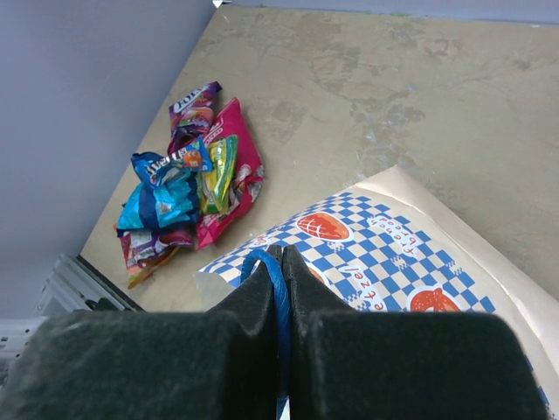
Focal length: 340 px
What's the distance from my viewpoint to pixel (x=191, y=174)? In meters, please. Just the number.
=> 0.616
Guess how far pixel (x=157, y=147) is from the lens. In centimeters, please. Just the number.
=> 79.9
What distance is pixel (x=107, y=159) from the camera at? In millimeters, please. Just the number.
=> 803
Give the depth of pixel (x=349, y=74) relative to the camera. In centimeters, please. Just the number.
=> 62.7
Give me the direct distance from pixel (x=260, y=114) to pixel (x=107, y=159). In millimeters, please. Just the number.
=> 393
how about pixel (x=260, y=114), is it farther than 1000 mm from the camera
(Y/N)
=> N
